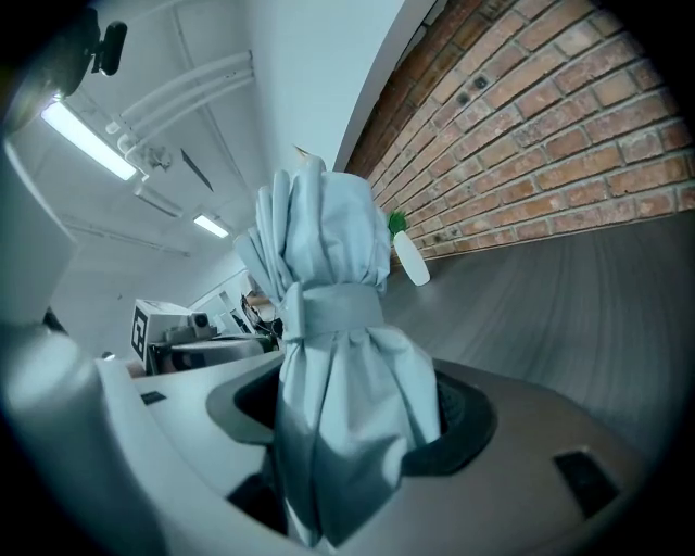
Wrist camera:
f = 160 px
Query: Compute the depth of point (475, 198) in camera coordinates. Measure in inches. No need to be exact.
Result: About 17in
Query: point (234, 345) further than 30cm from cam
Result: No
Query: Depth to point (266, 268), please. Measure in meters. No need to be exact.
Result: About 0.10m
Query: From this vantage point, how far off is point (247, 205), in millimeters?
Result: About 3319mm
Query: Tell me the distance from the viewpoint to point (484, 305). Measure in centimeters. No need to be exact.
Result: About 29cm
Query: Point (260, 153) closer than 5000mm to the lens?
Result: Yes
